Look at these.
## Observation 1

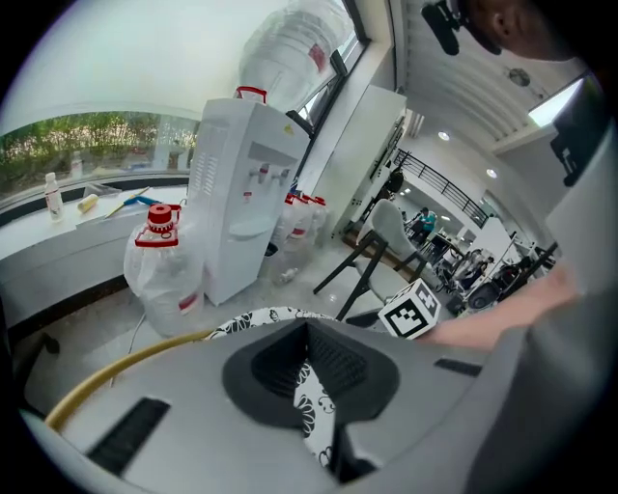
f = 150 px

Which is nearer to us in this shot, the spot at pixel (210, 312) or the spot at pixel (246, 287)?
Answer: Going with the spot at pixel (210, 312).
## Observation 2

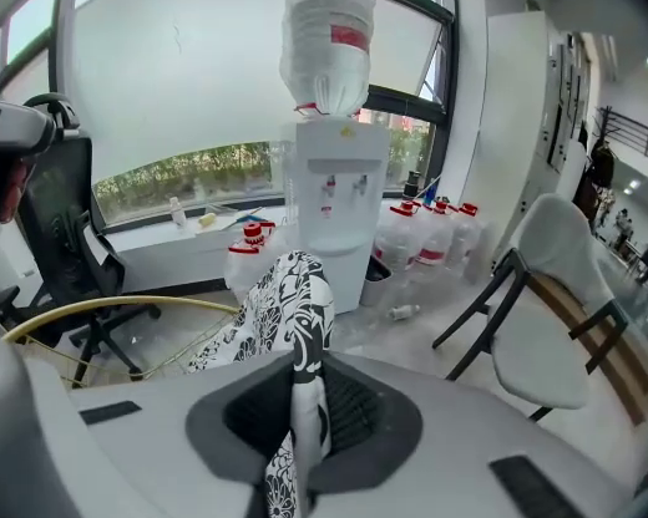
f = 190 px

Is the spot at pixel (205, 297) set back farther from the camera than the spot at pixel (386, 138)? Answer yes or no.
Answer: Yes
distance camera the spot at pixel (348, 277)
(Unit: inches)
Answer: I'd estimate 31.7 inches.
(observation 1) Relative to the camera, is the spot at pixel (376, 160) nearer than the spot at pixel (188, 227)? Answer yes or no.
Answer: No
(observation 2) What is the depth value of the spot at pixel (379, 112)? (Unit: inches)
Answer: Roughly 42.8 inches.
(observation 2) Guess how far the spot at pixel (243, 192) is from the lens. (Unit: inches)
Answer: Roughly 44.6 inches.
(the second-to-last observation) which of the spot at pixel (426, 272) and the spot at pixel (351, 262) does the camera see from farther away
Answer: The spot at pixel (426, 272) is deeper.
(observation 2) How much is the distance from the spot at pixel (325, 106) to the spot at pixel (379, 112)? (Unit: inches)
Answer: ~35.9 inches
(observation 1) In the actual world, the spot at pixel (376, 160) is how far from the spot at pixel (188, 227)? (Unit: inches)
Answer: That's roughly 63.4 inches.
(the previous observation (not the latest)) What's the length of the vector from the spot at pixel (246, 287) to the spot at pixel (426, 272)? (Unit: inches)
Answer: About 118.3 inches.
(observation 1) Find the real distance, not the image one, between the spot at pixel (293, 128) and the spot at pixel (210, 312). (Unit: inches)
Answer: It comes to 33.1 inches.
